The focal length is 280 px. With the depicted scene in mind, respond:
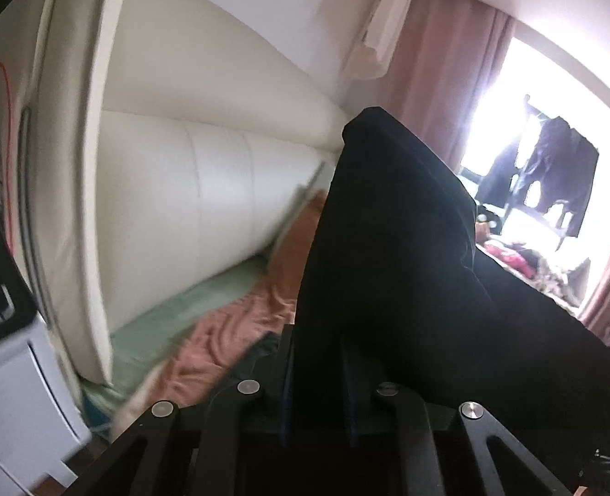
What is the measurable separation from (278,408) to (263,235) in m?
0.758

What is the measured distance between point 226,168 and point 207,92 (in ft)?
0.550

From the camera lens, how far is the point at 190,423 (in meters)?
0.063

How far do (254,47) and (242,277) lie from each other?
611 millimetres

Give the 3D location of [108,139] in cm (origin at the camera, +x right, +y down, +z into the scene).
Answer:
(-25.9, -14.5, 28.4)

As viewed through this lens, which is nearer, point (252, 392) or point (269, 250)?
point (252, 392)

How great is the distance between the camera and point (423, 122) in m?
1.490

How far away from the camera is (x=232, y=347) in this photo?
0.521 meters

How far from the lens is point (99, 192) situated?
0.949 feet

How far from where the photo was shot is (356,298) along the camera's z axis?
99 mm

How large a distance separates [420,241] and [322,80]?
4.338 ft

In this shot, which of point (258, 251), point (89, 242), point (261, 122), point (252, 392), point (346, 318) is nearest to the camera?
point (252, 392)

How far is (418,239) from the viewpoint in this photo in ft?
0.333

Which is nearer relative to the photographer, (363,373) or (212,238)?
(363,373)

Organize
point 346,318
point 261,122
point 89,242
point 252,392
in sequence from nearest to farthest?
1. point 252,392
2. point 346,318
3. point 89,242
4. point 261,122

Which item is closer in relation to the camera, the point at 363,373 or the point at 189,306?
the point at 363,373

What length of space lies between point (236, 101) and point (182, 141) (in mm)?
194

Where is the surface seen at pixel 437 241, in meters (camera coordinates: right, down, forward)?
(0.052, -0.003, 0.102)

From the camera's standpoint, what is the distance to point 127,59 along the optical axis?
0.281m

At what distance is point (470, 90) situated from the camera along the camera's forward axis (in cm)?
133.3

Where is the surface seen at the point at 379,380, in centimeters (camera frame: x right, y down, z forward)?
(2.3, 4.1, 7.9)

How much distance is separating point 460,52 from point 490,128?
2.568 ft

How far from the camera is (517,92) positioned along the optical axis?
153.8 cm
